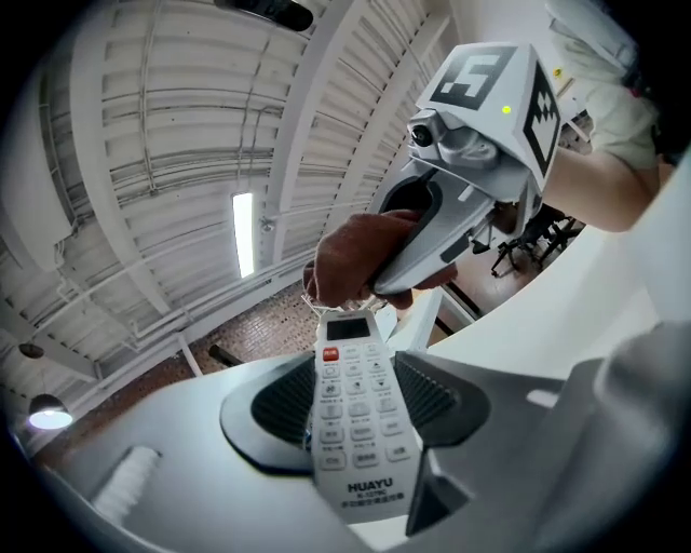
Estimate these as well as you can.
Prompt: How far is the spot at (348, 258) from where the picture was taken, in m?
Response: 0.11

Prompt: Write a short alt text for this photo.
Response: A white HUAYU remote control held between the dark pads of a gripper, with a second gripper device nearby.

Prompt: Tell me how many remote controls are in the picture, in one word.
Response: One

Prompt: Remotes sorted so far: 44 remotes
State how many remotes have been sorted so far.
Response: So far, 44 remotes have been sorted.

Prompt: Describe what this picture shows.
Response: A fisheye view from a gripper shows it holding a white remote with many buttons, while a hand and another gripper device with black-and-white markers are close by under a white beamed ceiling.

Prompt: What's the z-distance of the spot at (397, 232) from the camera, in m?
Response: 0.11

